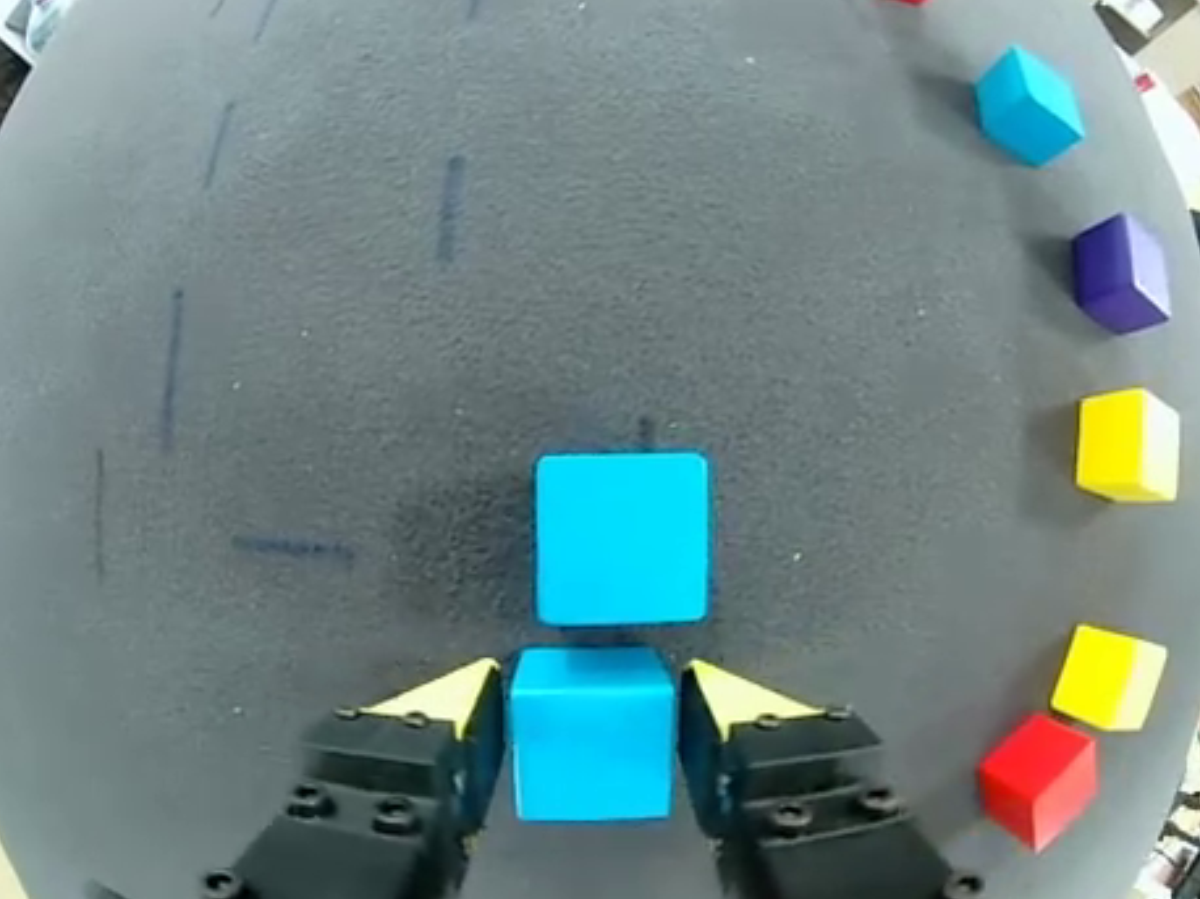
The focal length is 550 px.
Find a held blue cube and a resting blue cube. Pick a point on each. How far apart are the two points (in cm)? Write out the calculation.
Held blue cube: at (590, 737), depth ≈ 9.1 cm
Resting blue cube: at (624, 538), depth ≈ 9.6 cm
Difference in the image plane ≈ 3.7 cm
Depth difference = 9.6 - 9.1 = 0.5 cm
Total distance = sqrt(difference in the image plane^2 + depth difference^2) = sqrt(3.7^2 + 0.5^2) = 3.7 cm
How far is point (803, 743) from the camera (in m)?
0.069
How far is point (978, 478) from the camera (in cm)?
12.9
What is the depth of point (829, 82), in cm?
13.4
